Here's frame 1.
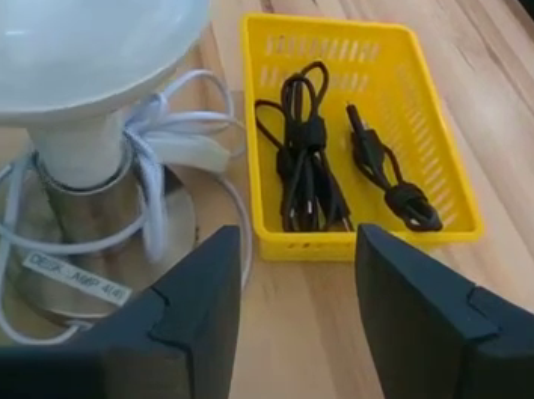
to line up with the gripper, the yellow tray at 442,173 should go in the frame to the left.
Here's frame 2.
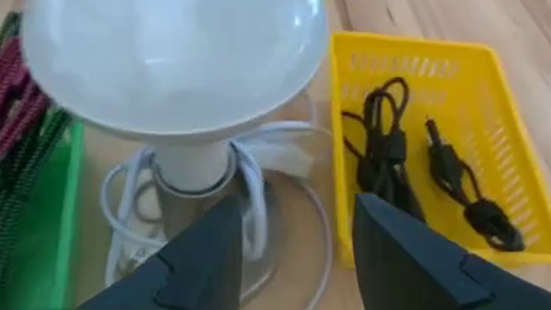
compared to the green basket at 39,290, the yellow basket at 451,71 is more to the right in this shot.
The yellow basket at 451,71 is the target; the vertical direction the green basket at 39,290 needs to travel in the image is up.
